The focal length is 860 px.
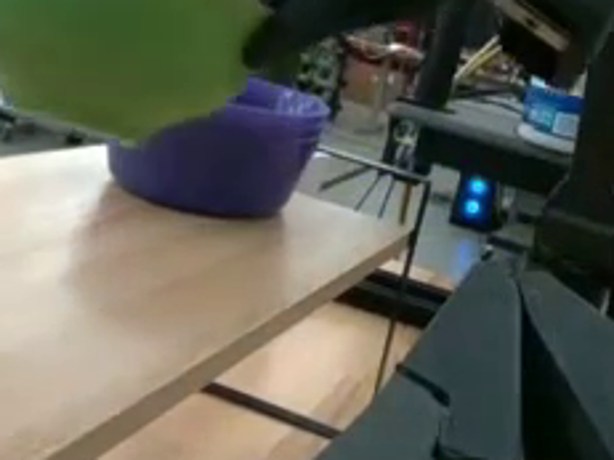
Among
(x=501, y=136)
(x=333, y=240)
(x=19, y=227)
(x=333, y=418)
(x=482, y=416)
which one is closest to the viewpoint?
(x=482, y=416)

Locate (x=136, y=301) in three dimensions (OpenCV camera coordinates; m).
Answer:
(-0.062, 0.026, 0.340)

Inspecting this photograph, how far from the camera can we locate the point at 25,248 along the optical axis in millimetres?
368

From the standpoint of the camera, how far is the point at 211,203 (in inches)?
17.97

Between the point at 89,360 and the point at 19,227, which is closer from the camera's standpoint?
the point at 89,360

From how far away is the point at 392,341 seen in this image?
71.1 centimetres

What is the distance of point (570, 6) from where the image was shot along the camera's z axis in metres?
0.281

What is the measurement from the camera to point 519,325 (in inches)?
3.36

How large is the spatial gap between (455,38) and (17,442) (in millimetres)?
958

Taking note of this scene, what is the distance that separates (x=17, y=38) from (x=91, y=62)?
0.076 feet

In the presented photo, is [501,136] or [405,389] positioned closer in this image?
[405,389]

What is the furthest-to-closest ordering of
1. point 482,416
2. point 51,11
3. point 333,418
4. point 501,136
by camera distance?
point 501,136 → point 333,418 → point 51,11 → point 482,416

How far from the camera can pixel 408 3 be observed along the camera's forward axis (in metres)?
0.307

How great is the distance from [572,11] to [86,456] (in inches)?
8.04

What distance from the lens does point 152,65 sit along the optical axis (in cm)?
28.8

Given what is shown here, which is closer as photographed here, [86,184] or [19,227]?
[19,227]

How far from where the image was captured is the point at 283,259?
418 millimetres

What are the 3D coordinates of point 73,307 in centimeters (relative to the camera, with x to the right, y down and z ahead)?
(-8.1, 2.6, 32.4)

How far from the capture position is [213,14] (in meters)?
0.288

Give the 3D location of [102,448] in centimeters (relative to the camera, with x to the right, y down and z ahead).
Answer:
(-5.6, 6.1, 26.1)

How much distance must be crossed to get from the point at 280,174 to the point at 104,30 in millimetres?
198

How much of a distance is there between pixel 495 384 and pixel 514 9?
0.846 ft
